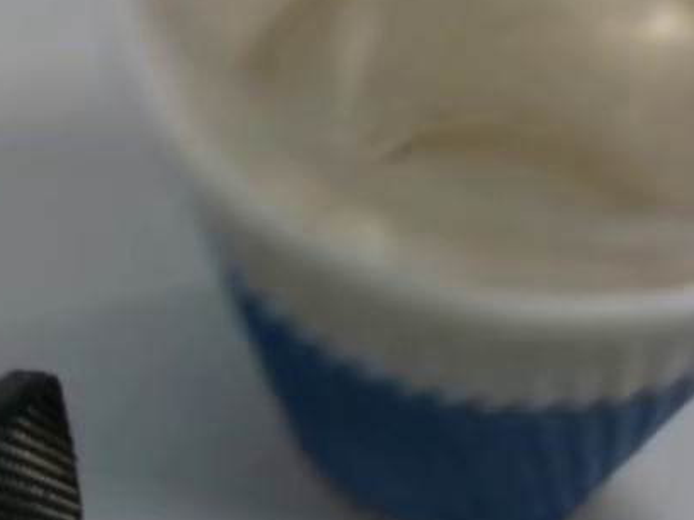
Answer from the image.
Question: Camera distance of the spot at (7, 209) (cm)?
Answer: Around 19.8 cm

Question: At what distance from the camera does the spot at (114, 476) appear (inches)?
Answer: Around 6.8 in

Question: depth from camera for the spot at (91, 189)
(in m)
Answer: Around 0.201 m

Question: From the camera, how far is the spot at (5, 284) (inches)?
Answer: Around 7.5 in

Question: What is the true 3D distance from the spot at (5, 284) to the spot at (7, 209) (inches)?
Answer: Around 0.6 in

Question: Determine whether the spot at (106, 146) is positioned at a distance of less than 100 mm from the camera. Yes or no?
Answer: No

